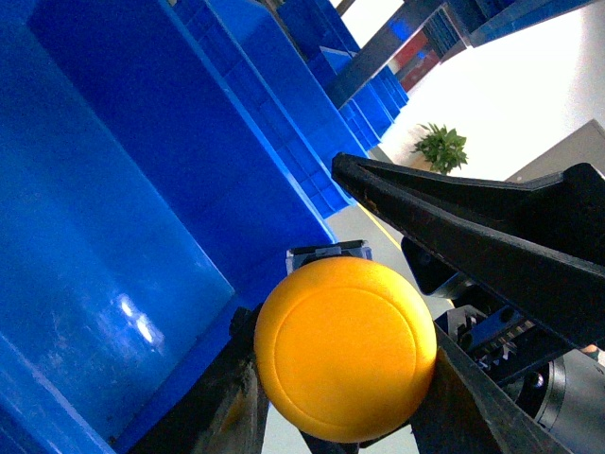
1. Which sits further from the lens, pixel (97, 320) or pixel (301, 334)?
pixel (97, 320)
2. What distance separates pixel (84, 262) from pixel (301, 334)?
37.2 cm
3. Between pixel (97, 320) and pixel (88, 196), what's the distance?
13.8 cm
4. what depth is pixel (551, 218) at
12.4 cm
